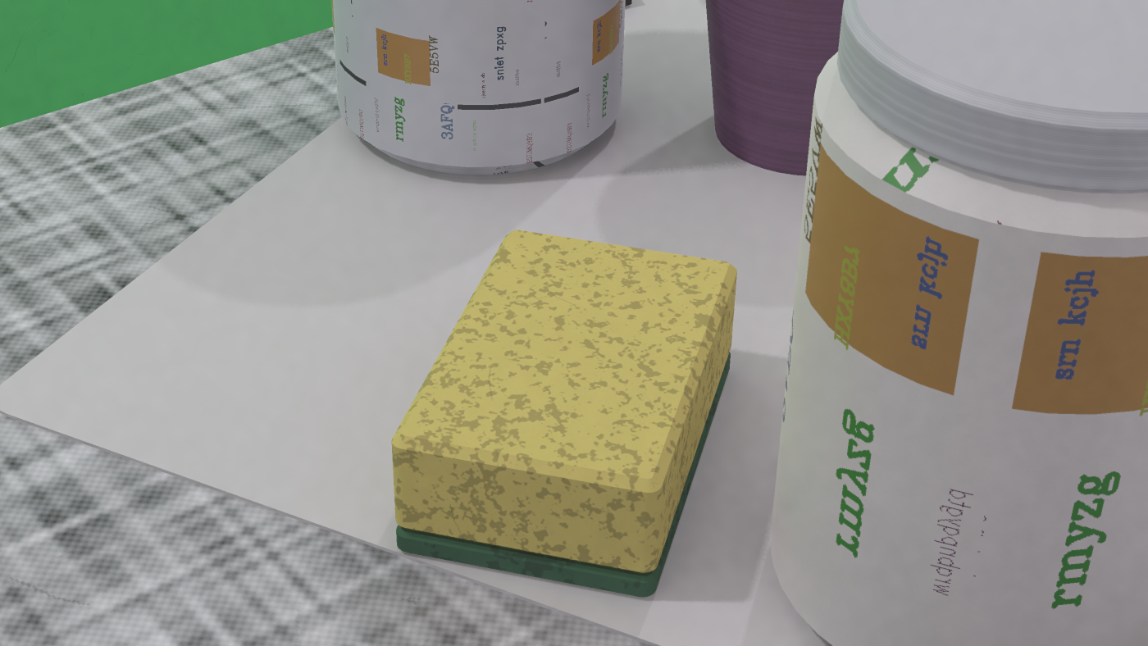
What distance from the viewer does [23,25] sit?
3.075 feet

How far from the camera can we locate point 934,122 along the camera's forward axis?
0.31 meters

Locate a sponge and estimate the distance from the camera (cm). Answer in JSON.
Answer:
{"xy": [567, 413], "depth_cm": 39.6}

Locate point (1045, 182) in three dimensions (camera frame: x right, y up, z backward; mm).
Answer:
(77, 23, -302)

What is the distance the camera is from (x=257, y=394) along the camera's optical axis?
453 mm

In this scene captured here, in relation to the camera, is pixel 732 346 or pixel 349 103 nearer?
pixel 732 346

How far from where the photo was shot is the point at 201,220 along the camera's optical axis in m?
0.52

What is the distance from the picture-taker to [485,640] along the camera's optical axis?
0.39m

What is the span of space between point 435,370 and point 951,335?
130 millimetres

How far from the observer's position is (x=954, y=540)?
0.34 metres

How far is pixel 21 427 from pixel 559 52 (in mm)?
181

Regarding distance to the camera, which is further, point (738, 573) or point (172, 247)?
point (172, 247)

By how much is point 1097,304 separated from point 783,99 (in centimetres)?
22.9

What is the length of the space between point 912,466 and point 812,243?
45 millimetres

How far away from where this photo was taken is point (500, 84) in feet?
1.71

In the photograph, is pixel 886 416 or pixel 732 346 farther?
pixel 732 346

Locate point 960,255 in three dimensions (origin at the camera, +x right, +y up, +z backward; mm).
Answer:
(65, 11, -312)

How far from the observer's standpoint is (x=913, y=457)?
338 millimetres
